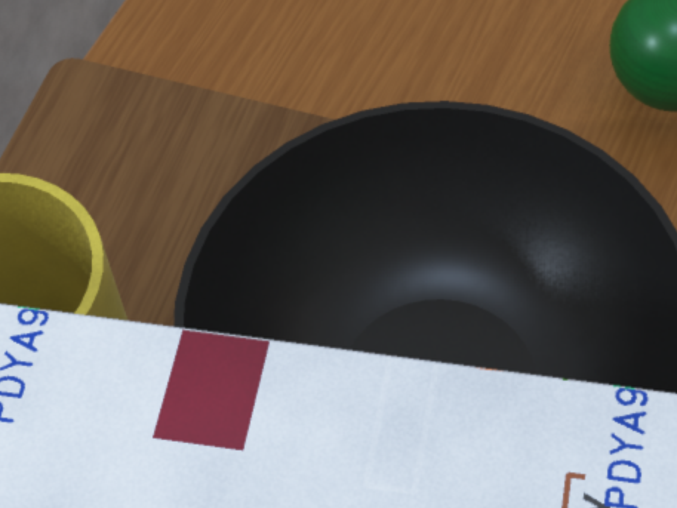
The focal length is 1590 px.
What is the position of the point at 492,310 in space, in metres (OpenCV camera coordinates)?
(0.052, 0.019, 0.538)

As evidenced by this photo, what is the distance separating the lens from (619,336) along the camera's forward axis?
513mm

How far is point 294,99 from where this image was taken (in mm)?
599

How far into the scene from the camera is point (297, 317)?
0.533 metres

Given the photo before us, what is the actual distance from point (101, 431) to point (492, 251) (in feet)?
0.803

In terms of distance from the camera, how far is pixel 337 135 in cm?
52.6

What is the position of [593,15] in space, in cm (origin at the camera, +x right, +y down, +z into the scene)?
(9.9, -9.3, 61.4)

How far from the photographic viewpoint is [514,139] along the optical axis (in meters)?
0.527

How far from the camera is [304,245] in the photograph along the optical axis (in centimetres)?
53.5

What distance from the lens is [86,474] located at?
318 millimetres

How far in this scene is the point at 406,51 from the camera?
1.998ft

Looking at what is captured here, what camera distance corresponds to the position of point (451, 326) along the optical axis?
536 mm

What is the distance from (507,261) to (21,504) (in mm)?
260

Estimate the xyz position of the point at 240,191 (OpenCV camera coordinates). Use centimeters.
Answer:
(-3.1, -2.0, 51.2)
